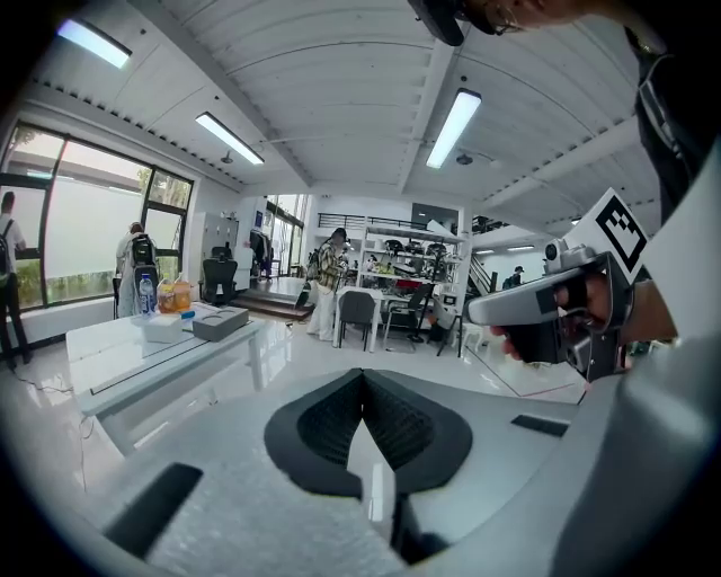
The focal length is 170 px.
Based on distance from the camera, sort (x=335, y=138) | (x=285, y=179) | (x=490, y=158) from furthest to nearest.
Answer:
(x=285, y=179)
(x=335, y=138)
(x=490, y=158)

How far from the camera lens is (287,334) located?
8.133 feet

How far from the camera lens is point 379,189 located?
3393 mm

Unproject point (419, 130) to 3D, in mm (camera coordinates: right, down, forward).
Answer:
(697, -1767, 1485)

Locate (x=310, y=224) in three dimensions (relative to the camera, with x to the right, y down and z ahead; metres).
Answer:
(-1.408, -1.717, 4.675)

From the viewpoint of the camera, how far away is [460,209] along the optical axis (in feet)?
10.956

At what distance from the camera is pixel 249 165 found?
2701 mm

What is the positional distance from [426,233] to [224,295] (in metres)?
3.610

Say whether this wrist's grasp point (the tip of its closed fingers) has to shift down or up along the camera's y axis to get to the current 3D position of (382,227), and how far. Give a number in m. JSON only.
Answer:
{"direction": "up", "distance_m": 1.079}

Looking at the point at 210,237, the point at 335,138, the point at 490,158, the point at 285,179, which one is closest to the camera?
the point at 490,158

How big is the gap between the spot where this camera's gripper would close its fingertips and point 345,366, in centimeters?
195.9

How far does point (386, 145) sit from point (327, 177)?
1.659 meters

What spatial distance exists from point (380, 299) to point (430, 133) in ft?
7.473

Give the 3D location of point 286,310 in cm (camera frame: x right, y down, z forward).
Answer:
(-148.8, 55.0, 331.8)

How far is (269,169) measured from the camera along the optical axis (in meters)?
2.937

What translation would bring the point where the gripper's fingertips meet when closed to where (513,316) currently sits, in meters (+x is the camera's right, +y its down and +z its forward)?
(0.120, -0.026, 0.001)

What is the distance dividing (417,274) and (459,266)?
95.9 cm

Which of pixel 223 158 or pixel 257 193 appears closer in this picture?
pixel 223 158

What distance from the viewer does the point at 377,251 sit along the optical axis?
118.00 inches

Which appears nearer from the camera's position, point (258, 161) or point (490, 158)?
point (490, 158)

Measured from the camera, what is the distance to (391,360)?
6.853ft

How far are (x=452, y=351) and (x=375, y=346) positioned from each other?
4.153 feet

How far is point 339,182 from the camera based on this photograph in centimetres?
343.2

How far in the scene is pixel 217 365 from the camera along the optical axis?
64.5cm

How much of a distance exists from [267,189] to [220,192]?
3.810ft

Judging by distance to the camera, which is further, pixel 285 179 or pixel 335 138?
pixel 285 179

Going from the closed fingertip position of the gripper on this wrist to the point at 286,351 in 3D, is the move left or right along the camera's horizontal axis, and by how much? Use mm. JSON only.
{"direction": "left", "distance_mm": 929}
